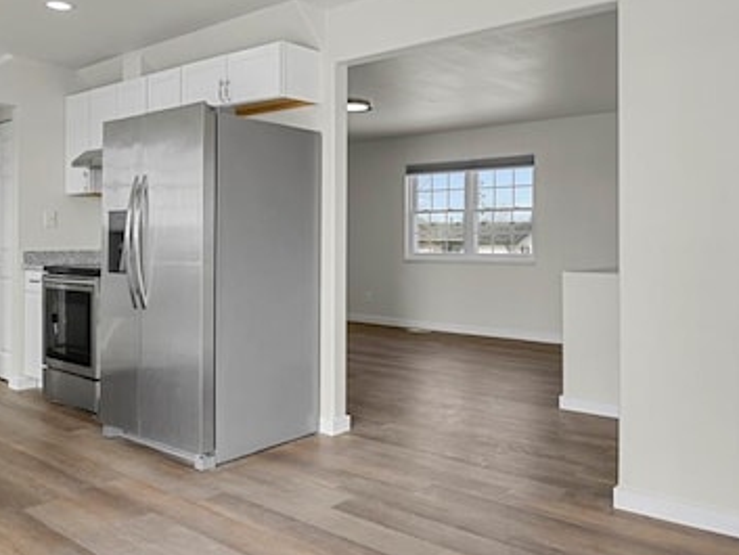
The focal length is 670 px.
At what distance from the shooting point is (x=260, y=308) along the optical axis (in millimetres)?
3767

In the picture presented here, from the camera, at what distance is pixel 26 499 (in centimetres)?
310

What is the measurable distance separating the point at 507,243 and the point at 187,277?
5.40m

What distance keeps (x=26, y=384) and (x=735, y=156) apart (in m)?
5.13

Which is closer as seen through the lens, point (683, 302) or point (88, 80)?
point (683, 302)

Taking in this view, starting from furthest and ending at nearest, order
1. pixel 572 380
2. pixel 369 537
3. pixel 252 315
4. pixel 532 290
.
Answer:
pixel 532 290 > pixel 572 380 > pixel 252 315 > pixel 369 537

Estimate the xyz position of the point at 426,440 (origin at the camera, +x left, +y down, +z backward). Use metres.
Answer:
(-0.33, 0.95, -4.02)

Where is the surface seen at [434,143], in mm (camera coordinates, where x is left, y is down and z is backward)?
(-858, -1781, -8780)

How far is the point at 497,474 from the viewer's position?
11.3 ft

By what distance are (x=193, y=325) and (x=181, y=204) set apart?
0.65m

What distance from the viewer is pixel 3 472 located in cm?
346

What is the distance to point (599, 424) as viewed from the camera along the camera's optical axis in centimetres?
442

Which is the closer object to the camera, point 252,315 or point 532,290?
point 252,315

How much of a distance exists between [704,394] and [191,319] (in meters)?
2.45

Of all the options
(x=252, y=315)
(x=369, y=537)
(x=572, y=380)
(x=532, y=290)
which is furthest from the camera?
(x=532, y=290)

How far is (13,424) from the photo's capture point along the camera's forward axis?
172 inches

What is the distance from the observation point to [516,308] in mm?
8135

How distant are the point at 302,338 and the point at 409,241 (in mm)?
5383

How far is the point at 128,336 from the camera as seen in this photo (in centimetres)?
396

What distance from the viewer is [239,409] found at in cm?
368

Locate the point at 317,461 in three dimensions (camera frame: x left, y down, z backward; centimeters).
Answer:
(27, 96, -364)

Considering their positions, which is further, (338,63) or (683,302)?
(338,63)

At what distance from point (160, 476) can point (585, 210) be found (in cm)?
564
